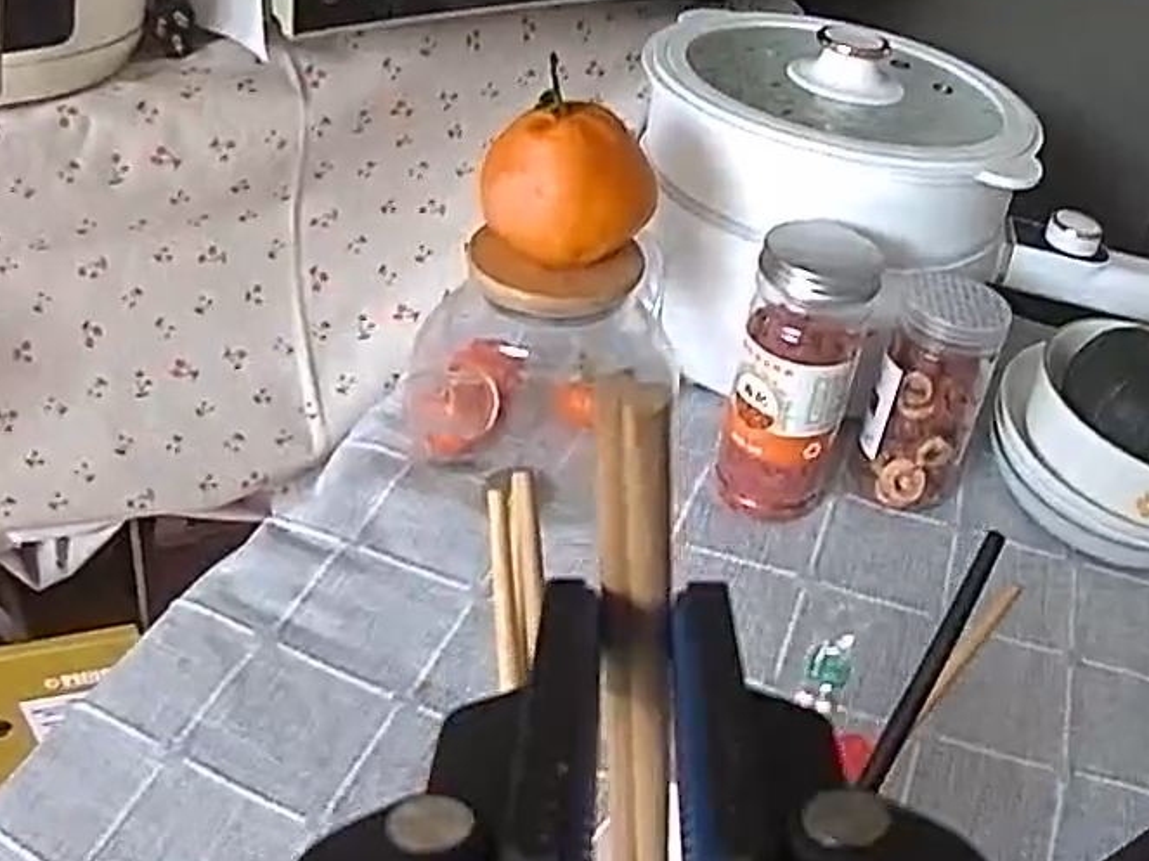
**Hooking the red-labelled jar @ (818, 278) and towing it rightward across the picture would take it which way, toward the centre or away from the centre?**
Away from the centre

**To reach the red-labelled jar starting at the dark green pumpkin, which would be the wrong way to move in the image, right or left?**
Right

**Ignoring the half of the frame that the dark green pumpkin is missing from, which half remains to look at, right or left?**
Right

